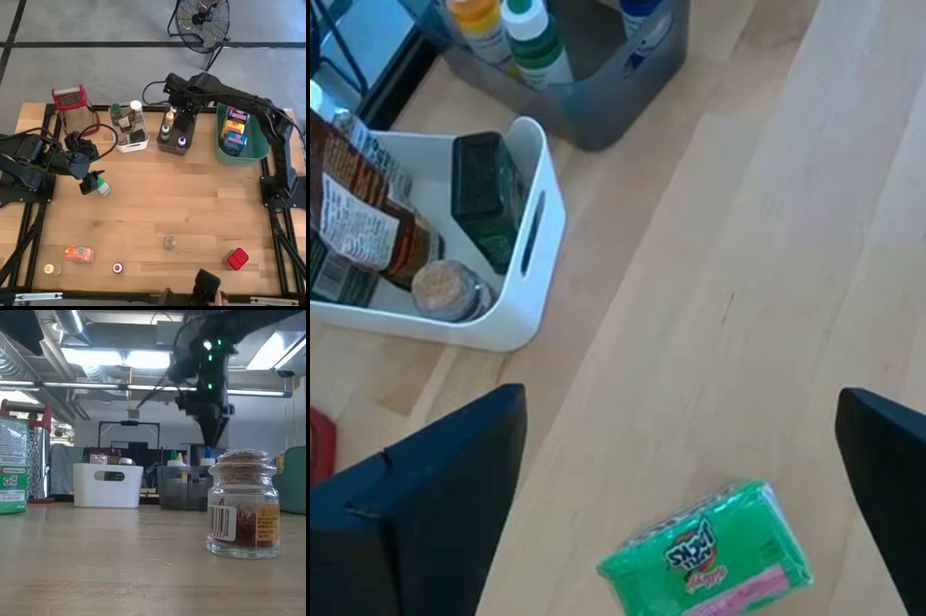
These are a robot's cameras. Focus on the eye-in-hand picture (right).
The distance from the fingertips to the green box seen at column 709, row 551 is five inches.
